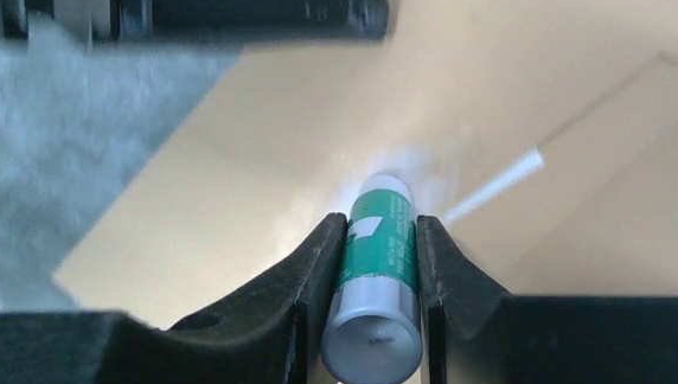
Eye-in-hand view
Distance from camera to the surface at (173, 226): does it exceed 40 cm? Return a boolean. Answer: False
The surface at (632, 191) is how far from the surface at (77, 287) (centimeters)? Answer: 20.6 cm
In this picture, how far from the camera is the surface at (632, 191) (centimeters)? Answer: About 15.3 cm from the camera.
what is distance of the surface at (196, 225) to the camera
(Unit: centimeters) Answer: 19.3 cm from the camera.
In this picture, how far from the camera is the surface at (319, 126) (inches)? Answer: Estimated at 6.7 in.
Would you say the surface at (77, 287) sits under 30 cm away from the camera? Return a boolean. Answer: True
